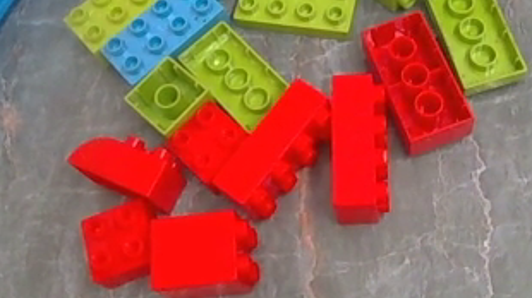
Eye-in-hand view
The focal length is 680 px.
Looking at the image, the small red studded plastic brick at [120, 166] is positioned relative to the red lego at [429, 107] in this vertical direction: down.
In the frame, the red lego at [429, 107] relative to the small red studded plastic brick at [120, 166] is on the right.
